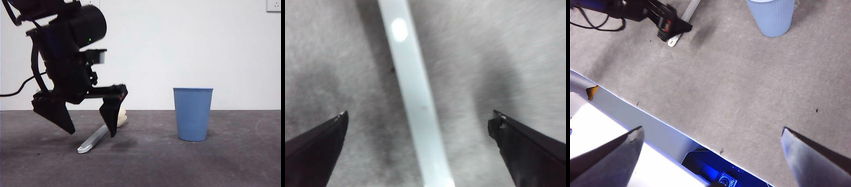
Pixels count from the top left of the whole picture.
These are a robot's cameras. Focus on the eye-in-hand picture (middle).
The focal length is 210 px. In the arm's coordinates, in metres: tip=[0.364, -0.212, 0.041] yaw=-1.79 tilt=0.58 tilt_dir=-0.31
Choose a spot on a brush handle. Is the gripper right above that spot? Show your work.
Brush handle: at (410, 85)
Going straight down, the gripper lands at: (418, 119)
Error right in the image ~ -0.007 m
Error up in the image ~ 0.025 m
Image right, in the arm's axes = (cos(yaw), sin(yaw)) = (cos(-1.79), sin(-1.79)) = (-0.217, -0.976)
Image up, in the arm's axes = (-sin(yaw), cos(yaw)) = (0.976, -0.217)
Move = error right * image right + error up * image up = -0.007 * (-0.217, -0.976) + 0.025 * (0.976, -0.217) = (0.026, 0.001) m
Goal = tip + move = (0.364, -0.212) + (0.026, 0.001) = (0.390, -0.211) m
Length of the move = sqrt(0.026**2 + 0.001**2) = 0.026 m
Lined up (within 0.02 m)? 0.026 >= 0.02, so no
